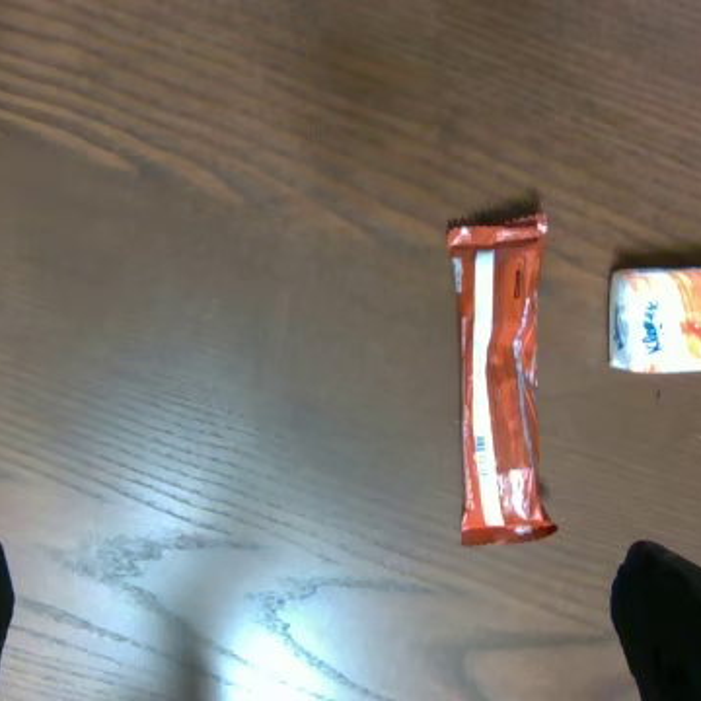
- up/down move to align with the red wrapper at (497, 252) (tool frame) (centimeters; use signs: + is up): -3.0
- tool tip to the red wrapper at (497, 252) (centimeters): 28.1
